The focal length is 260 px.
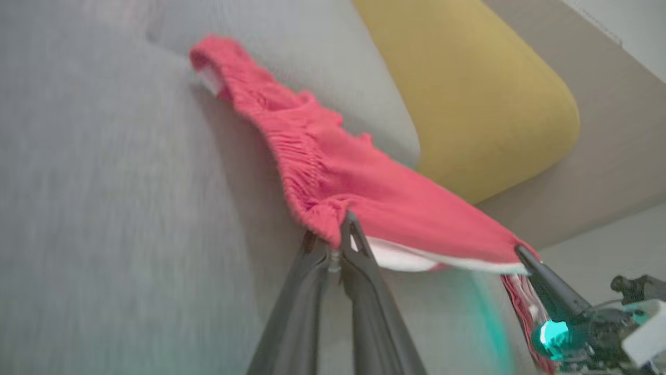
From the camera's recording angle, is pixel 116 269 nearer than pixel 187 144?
Yes

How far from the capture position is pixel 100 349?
79 millimetres

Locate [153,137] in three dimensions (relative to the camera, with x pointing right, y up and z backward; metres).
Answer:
(-0.095, 0.033, -0.132)

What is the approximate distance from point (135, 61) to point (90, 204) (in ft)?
0.36

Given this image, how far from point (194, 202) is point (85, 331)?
0.07 metres

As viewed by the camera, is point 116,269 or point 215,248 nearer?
point 116,269

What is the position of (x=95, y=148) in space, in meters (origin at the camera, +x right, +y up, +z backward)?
(-0.105, 0.022, -0.109)

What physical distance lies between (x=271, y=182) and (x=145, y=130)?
0.250 feet

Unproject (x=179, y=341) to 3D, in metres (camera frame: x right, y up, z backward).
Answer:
(-0.058, -0.055, -0.095)

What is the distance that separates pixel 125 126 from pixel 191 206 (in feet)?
0.17

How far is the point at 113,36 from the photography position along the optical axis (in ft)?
0.51

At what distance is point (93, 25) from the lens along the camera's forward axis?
0.492ft

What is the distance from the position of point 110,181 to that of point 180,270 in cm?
4.9

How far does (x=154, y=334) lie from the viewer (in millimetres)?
91

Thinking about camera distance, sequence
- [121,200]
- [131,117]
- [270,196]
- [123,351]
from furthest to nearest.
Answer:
[270,196] > [131,117] > [121,200] > [123,351]

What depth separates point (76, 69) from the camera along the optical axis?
12.3 centimetres

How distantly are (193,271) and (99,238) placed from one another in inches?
1.45

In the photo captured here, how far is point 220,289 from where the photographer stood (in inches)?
4.53

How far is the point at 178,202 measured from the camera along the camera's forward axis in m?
0.12

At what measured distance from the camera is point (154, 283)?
99mm

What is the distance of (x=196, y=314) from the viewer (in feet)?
0.34

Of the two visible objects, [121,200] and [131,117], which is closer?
[121,200]

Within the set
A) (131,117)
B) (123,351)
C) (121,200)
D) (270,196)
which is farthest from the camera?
(270,196)
